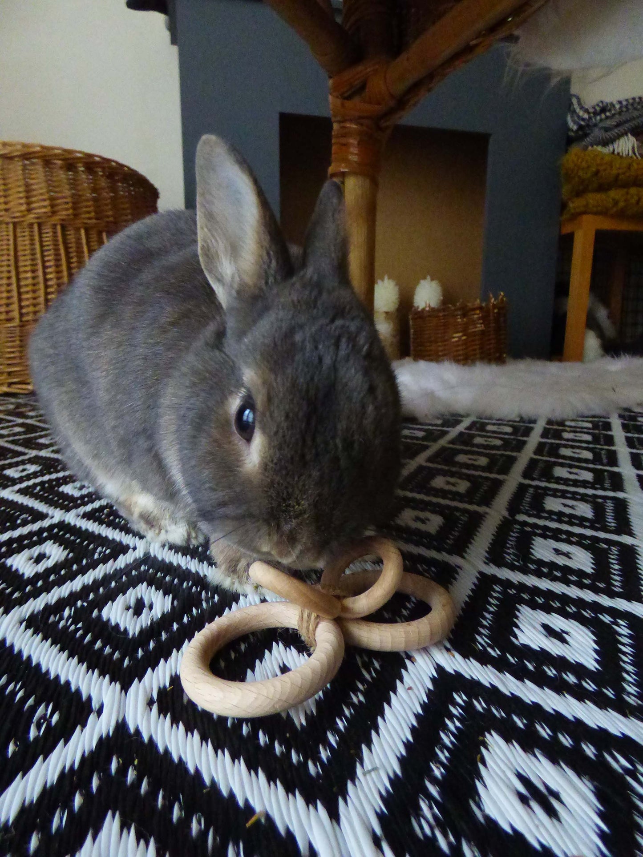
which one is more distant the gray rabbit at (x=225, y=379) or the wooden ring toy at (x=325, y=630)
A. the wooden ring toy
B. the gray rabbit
B
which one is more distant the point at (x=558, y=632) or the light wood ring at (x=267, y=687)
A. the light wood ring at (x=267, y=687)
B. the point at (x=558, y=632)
B
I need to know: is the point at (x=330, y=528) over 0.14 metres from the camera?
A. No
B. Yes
B
